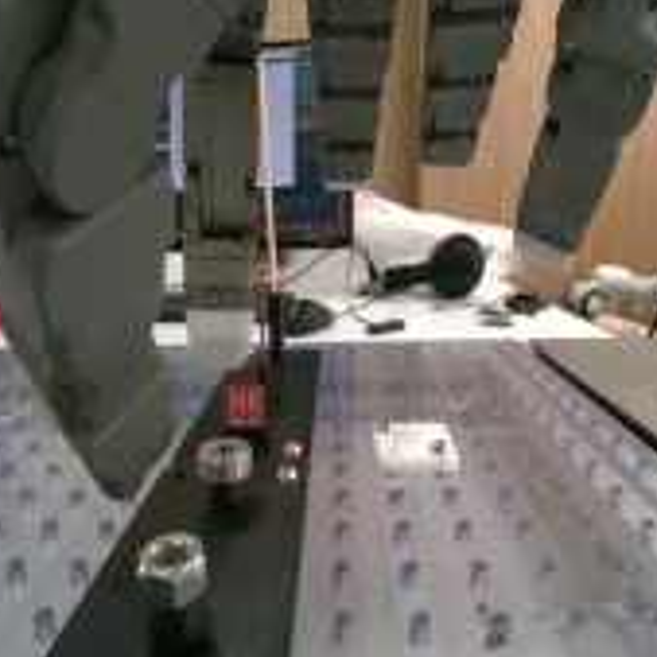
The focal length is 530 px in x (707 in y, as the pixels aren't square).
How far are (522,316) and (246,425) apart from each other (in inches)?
29.18

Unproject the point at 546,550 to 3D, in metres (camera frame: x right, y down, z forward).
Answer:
(0.083, 0.064, 0.202)

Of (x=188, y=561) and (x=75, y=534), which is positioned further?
(x=75, y=534)

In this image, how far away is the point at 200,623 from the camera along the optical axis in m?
0.157

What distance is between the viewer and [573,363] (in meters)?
0.427

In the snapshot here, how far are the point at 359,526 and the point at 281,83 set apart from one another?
3.296 ft

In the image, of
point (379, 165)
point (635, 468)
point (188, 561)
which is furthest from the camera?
point (379, 165)

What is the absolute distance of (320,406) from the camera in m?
0.346

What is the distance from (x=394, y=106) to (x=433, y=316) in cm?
197.7

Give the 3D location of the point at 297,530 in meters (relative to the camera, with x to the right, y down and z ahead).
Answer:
(-0.012, 0.059, 0.204)

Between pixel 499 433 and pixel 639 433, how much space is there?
8.7cm

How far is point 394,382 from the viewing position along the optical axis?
385mm

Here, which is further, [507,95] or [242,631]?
[507,95]

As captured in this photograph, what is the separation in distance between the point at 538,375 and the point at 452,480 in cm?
17.3

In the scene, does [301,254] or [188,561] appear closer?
[188,561]

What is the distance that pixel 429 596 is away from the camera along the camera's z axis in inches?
7.05

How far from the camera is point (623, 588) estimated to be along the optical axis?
181mm

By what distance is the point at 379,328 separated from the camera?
2.766 feet

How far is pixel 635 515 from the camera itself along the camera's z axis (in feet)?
0.729

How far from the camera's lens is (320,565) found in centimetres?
19.5

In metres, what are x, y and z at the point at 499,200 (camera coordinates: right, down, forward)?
(0.816, -0.461, 2.579)

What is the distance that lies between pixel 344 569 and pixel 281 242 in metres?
0.953

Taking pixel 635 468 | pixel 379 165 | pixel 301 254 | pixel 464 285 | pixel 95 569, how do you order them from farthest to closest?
pixel 379 165 → pixel 301 254 → pixel 464 285 → pixel 635 468 → pixel 95 569
